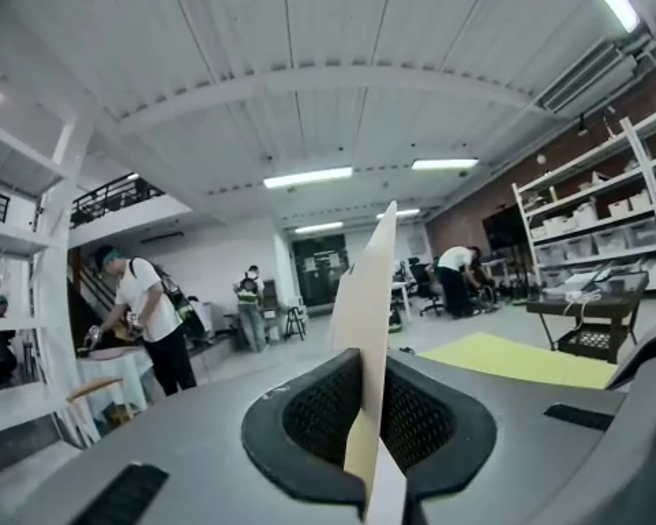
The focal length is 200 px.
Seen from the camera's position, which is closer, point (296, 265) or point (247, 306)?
point (247, 306)

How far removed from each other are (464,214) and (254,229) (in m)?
5.286

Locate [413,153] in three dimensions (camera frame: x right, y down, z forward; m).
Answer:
(1.427, -1.867, 3.028)

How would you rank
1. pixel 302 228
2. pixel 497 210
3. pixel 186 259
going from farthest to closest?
1. pixel 302 228
2. pixel 186 259
3. pixel 497 210

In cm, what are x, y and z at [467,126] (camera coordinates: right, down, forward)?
(203.5, -205.7, 227.9)

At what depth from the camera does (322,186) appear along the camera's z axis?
12.720 ft

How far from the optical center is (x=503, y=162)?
120.24 inches

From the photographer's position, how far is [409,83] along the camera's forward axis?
1.438m

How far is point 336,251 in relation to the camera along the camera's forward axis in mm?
5677

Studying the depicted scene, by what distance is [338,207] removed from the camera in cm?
522.5

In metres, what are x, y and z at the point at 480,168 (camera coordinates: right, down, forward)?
(3.321, -2.074, 3.514)

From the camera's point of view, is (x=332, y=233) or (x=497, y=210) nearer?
(x=497, y=210)

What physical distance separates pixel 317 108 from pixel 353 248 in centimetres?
394.1

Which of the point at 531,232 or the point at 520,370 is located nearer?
the point at 520,370

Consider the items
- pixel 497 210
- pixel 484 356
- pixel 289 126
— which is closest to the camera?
pixel 484 356

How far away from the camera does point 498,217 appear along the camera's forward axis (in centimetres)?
319.9

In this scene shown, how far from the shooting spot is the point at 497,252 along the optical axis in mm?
3612

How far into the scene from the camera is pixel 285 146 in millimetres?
2564

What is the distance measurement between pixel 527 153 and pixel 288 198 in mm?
4846

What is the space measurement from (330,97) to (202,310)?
4098 mm

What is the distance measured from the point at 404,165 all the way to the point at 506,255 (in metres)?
2.862

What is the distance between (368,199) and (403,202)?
3.263 ft

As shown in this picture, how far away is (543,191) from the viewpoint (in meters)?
2.211
